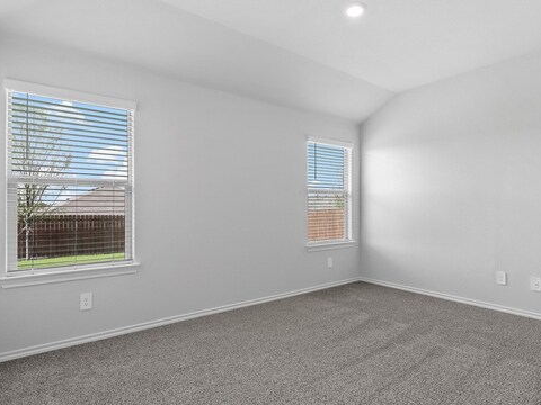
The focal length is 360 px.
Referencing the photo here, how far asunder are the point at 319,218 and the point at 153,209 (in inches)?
85.5

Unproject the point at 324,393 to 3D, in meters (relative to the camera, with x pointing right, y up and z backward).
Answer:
(0.31, -1.10, -2.04)

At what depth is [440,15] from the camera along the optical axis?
8.68 ft

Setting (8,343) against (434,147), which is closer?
(8,343)

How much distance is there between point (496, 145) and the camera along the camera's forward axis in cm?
349

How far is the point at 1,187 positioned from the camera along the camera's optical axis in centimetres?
262

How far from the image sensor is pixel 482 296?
11.8 feet

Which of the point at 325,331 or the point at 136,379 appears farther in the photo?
the point at 325,331

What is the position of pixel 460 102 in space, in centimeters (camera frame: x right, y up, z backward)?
(209, 110, -379)

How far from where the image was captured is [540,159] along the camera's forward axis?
10.4 ft

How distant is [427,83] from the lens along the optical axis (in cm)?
406

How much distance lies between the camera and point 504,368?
2242 millimetres

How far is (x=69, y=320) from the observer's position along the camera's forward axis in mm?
2840

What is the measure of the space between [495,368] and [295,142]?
2.97m

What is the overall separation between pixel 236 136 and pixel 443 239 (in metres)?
2.59

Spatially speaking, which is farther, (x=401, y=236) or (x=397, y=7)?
(x=401, y=236)

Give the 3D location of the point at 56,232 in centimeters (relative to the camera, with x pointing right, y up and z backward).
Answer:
(-162, -23, -285)

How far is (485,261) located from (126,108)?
12.3ft

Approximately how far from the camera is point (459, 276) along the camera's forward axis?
12.5 feet

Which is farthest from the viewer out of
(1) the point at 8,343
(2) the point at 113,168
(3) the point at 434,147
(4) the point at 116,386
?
(3) the point at 434,147

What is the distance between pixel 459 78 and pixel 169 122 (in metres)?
3.09

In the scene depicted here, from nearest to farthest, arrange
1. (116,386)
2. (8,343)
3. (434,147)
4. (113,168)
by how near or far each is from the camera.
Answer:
(116,386), (8,343), (113,168), (434,147)

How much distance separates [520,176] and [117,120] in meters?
3.74
